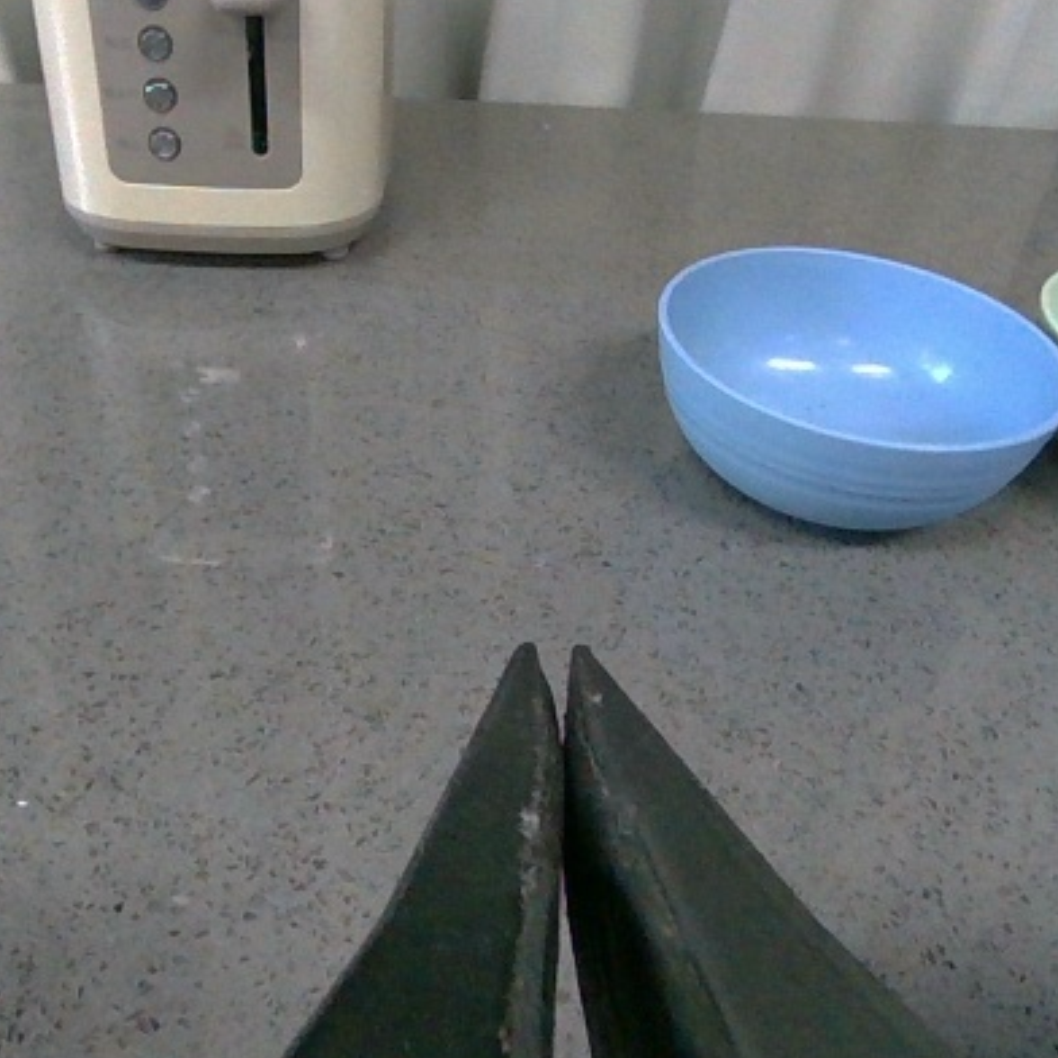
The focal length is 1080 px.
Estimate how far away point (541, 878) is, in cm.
7.1
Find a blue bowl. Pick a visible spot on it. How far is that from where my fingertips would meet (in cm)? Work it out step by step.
Where the fingertips would meet: pixel (531, 685), depth ≈ 10.2 cm
Blue bowl: pixel (867, 381), depth ≈ 40.9 cm
Ahead = object depth − fingertip depth = 40.9 − 10.2 = 30.7 cm
Right of the fingertips ≈ 15.5 cm
Down from the fingertips ≈ -5.1 cm
Total distance = √(ahead² + right² + down²) = √(30.7² + 15.5² + (-5.1)²) = 34.8 cm
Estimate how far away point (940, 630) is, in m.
0.32
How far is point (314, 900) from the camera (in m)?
0.24
